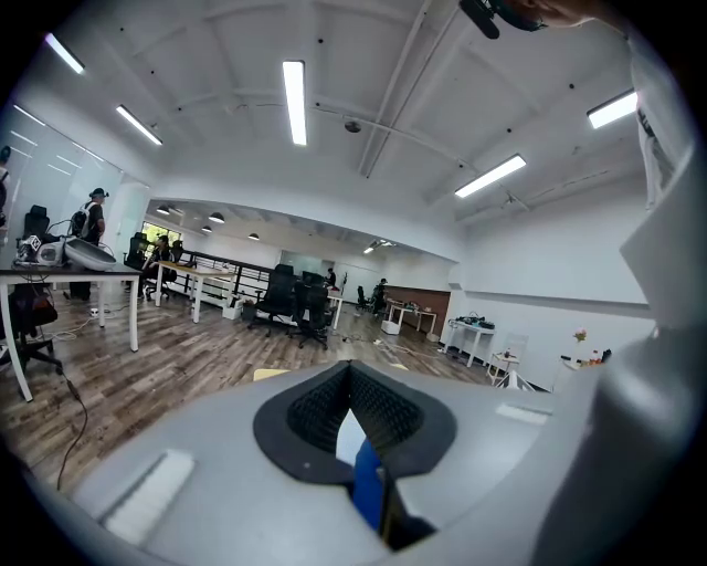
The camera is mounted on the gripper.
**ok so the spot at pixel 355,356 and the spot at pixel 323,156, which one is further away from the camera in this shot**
spot at pixel 323,156

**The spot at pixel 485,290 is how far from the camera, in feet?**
9.8

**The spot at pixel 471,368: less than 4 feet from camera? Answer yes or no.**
No

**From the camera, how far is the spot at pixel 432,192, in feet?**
10.9

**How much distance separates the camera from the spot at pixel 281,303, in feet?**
9.0

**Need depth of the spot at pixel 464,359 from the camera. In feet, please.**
9.5

